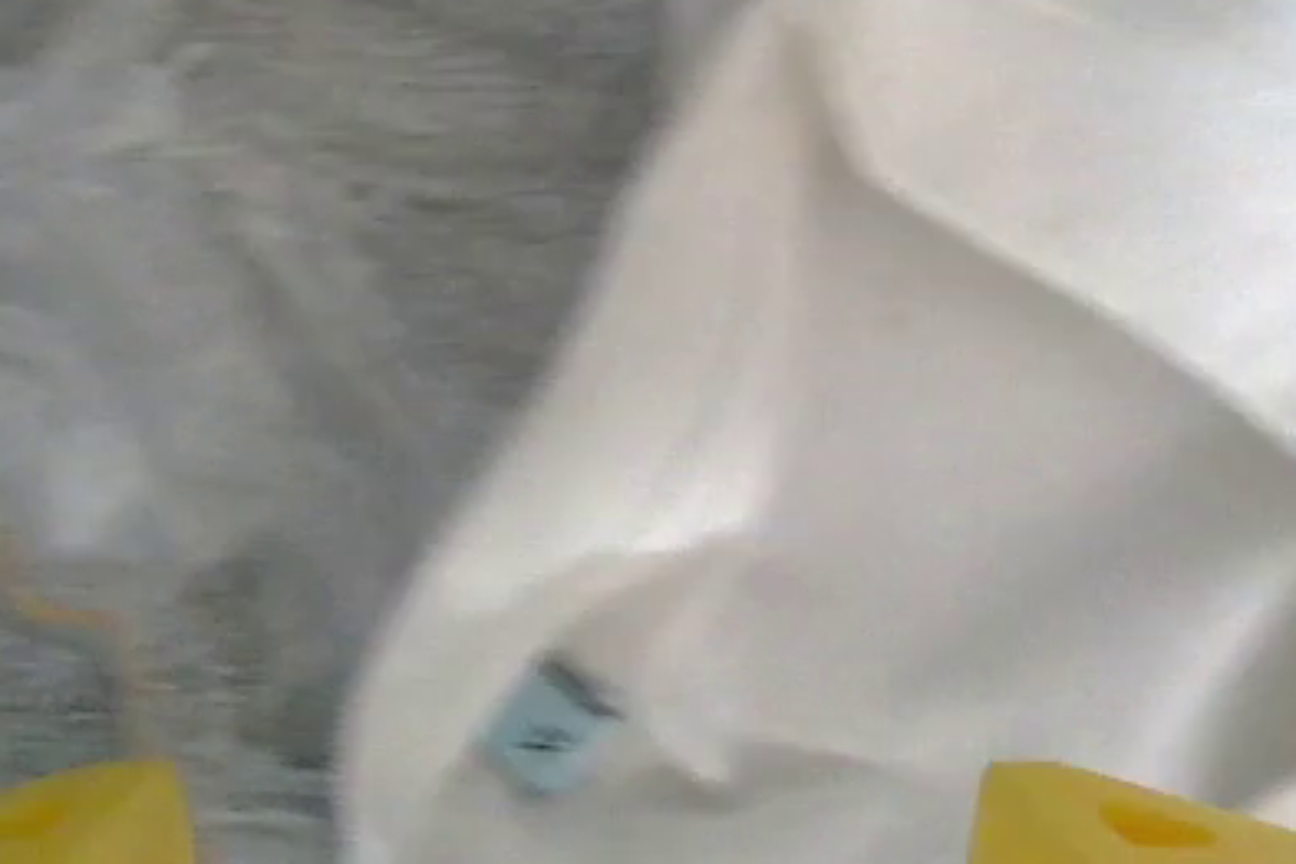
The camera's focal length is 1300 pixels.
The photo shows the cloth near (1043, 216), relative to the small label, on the right.
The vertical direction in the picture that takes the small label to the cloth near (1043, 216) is up.
